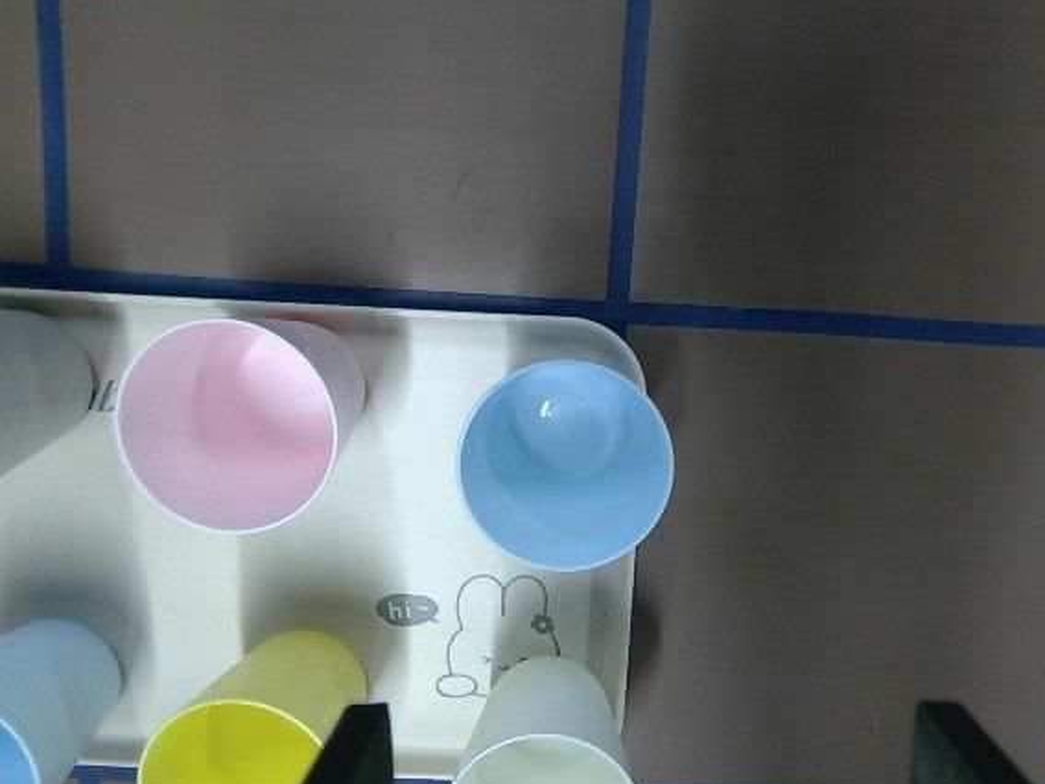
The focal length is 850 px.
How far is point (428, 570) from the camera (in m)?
0.397
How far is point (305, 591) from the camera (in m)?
0.397
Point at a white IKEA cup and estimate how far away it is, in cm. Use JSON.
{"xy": [542, 783], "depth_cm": 40.1}
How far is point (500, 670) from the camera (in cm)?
40.9
